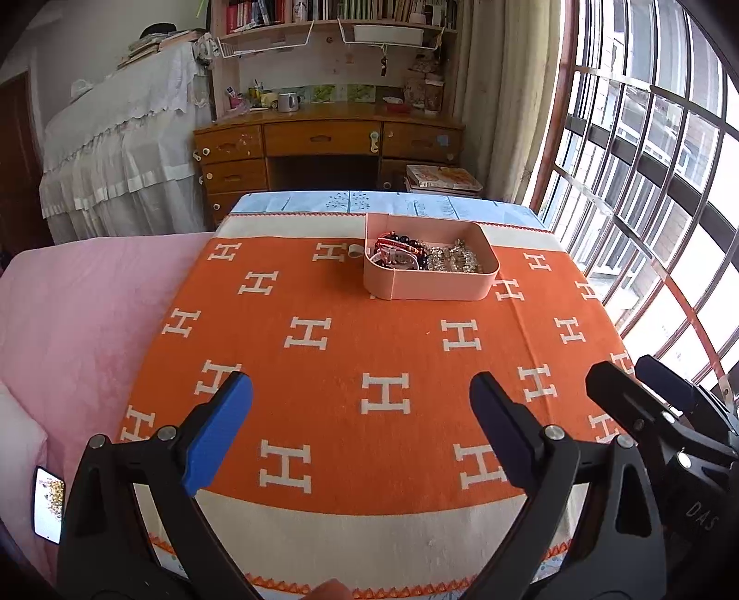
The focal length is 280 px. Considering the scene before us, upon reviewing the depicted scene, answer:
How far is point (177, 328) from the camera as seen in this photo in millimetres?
347

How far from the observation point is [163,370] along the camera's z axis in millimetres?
297

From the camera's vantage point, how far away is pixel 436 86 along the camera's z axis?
4.261ft

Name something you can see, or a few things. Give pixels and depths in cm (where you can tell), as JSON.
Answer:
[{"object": "orange blanket", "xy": [370, 351], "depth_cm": 33.9}, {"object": "dark bead bracelet", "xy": [400, 240]}, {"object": "phone", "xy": [47, 506]}, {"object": "pink bedding", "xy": [83, 323]}, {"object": "pink tray", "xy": [432, 284], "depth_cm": 38.1}]

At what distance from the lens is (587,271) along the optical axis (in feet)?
2.458

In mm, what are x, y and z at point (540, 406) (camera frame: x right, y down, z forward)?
(219, 139, 275)

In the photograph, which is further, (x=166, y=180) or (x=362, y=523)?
(x=166, y=180)

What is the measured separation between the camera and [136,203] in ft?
4.109

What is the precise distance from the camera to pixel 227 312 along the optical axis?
375mm

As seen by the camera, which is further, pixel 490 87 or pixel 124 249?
pixel 490 87

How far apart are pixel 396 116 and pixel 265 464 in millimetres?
1466

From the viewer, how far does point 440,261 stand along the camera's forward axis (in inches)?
17.63

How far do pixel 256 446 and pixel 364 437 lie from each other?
113mm

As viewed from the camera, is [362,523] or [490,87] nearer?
[362,523]

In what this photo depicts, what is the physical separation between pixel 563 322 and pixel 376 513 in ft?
1.262

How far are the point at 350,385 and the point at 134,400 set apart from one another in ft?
0.939

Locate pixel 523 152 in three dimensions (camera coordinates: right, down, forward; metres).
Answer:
(0.546, -0.469, 0.757)

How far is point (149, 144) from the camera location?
3.468 ft
